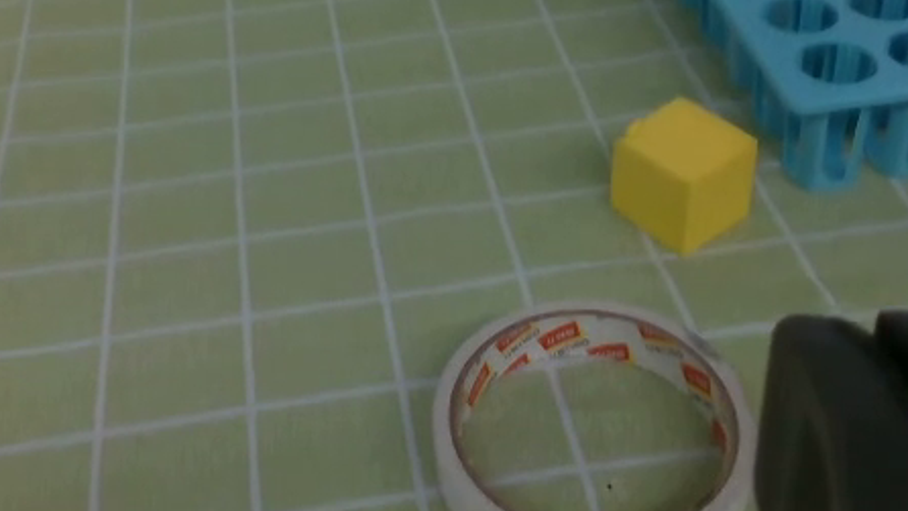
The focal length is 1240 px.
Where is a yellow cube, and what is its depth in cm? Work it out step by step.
Location: (685, 163)
Opposite edges: (621, 138), (745, 212)
Apparent span = sqrt((745 - 621)^2 + (212 - 138)^2) = 144 px
Actual span: about 5.4 cm
Depth = focal length * actual span / apparent span = 1240 * 5.4 / 144 = 46.5 cm
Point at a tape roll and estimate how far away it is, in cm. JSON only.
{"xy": [573, 330], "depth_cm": 40.5}
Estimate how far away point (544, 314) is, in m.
0.402
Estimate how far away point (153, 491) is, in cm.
38.0
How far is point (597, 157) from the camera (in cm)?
49.6
